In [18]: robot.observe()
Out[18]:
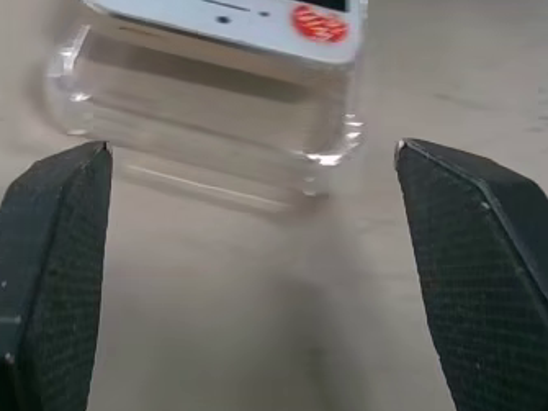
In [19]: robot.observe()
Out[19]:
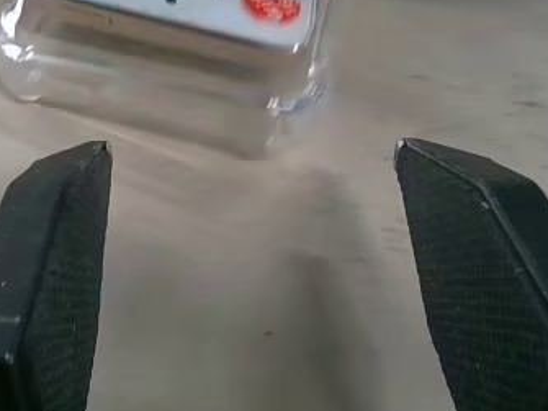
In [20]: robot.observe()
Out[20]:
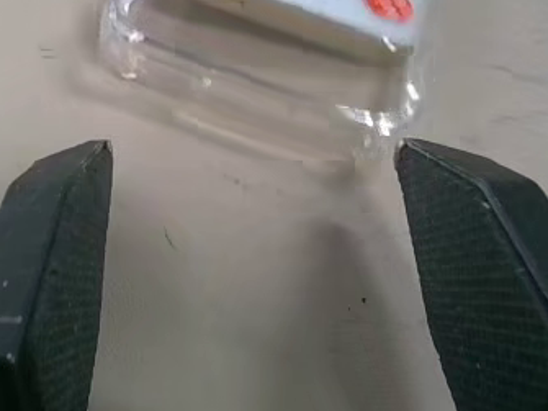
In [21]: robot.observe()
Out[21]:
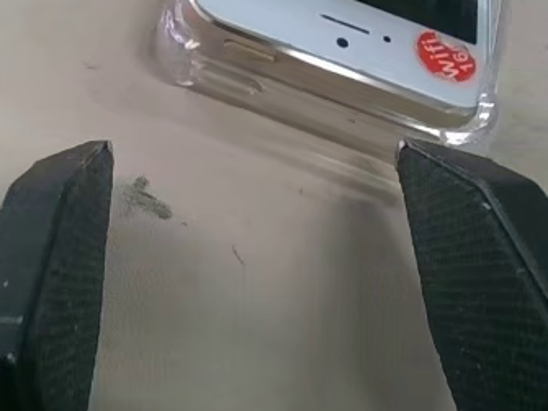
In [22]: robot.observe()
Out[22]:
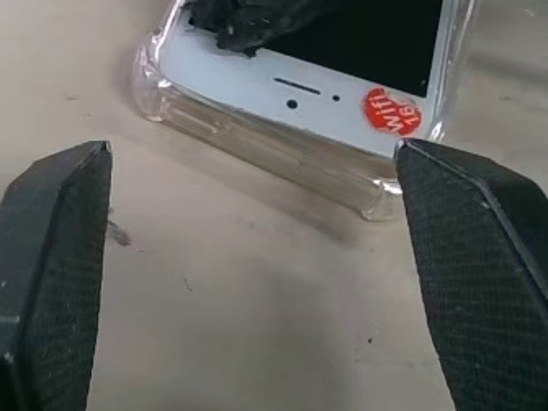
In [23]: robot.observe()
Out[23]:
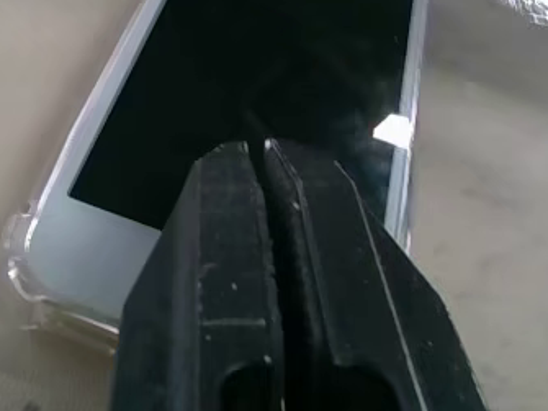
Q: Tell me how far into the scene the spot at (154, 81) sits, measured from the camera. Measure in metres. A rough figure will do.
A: Approx. 0.12 metres
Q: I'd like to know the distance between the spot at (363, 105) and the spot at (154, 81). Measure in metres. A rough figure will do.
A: Approx. 0.04 metres
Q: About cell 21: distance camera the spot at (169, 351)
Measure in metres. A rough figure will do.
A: Approx. 0.09 metres
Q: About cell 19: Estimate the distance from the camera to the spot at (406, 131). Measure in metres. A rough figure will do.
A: Approx. 0.13 metres
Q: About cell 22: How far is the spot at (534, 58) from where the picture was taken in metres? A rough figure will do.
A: Approx. 0.15 metres
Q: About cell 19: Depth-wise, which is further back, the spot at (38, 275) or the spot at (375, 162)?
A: The spot at (375, 162)
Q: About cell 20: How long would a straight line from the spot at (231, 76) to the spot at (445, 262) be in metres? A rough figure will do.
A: Approx. 0.05 metres
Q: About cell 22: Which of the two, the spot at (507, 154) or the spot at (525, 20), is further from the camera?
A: The spot at (525, 20)
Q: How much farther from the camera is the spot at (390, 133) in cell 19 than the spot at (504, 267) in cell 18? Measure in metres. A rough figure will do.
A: 0.05 metres
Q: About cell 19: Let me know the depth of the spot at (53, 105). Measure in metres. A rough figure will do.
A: Approx. 0.11 metres
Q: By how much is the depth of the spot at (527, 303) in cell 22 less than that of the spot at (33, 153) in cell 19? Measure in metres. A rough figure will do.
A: 0.03 metres
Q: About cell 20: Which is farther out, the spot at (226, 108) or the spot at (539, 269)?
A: The spot at (226, 108)
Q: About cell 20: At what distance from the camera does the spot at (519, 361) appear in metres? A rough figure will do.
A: Approx. 0.07 metres
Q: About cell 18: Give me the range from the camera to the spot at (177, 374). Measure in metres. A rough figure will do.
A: Approx. 0.09 metres
